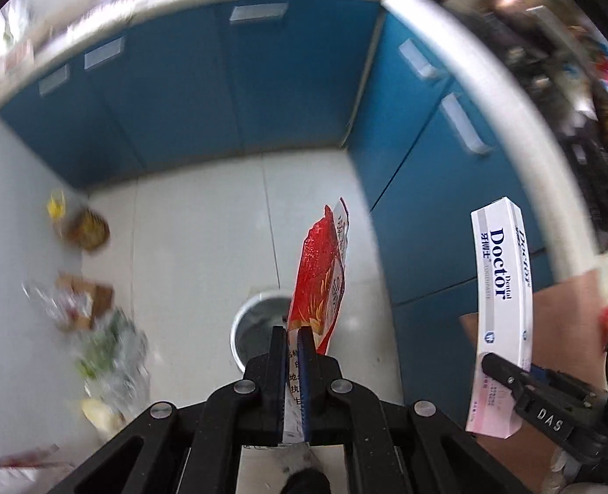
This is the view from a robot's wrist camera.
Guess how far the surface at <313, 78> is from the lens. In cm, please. 70.9 centimetres
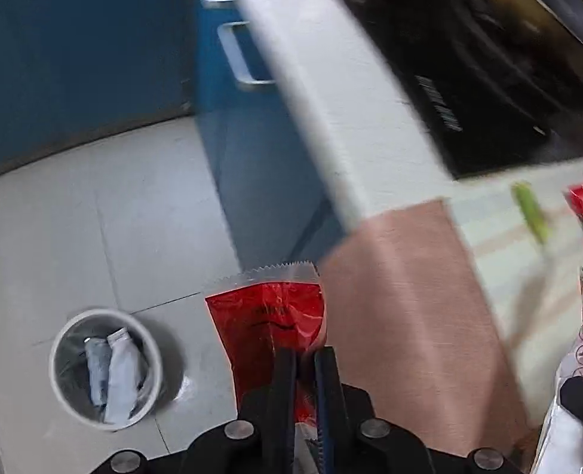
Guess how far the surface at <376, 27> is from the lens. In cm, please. 40.1 centimetres
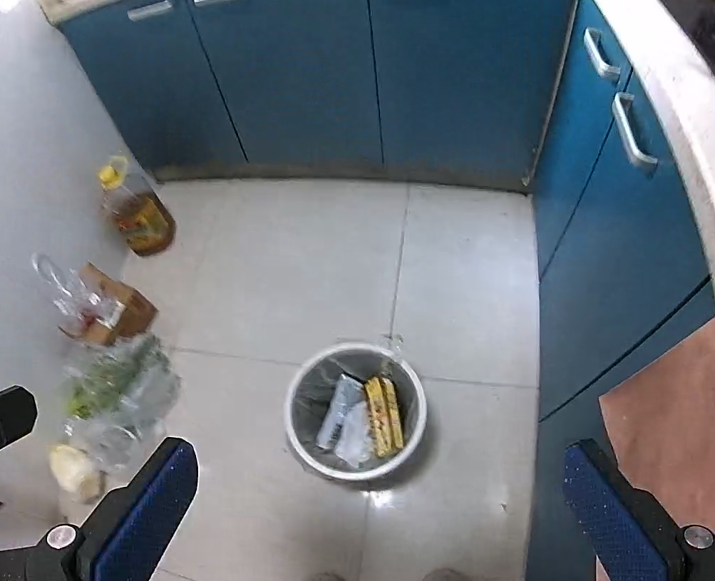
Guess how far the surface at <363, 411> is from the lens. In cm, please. 80.0 centimetres
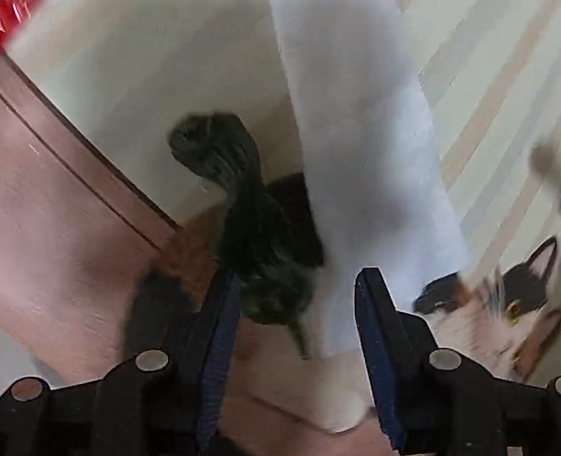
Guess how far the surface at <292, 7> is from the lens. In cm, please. 15.9 centimetres
